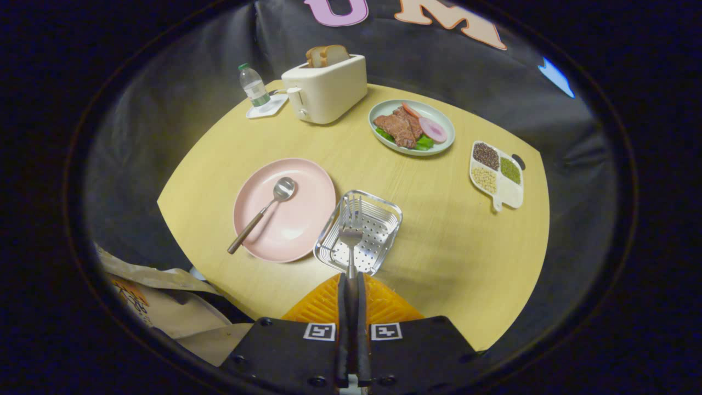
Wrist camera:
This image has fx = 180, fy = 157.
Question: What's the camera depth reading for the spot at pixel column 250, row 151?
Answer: 0.39 m or so.

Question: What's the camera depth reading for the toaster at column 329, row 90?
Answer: 0.30 m or so.

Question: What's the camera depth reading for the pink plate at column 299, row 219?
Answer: 0.31 m or so.

